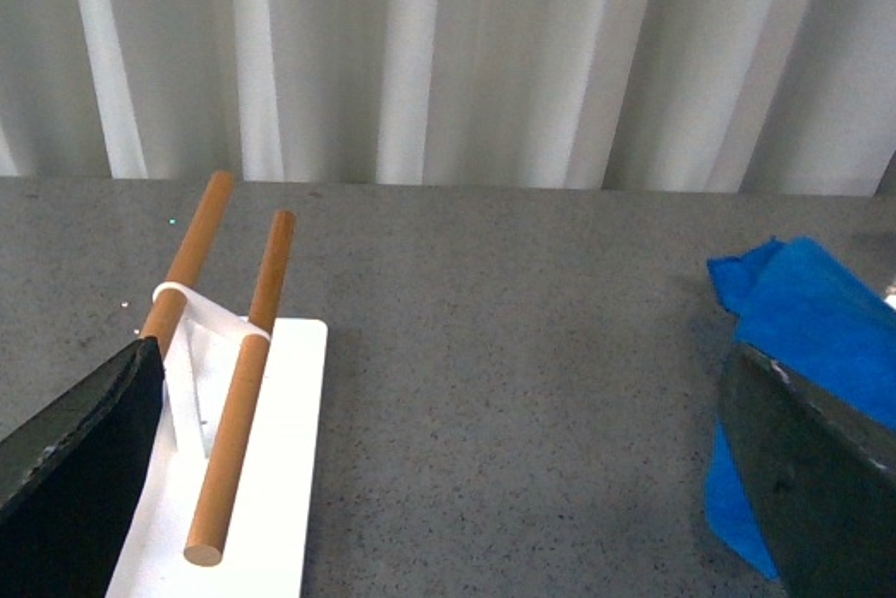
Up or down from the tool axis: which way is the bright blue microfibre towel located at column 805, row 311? Down.
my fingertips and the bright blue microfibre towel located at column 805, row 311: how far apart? 377 mm.
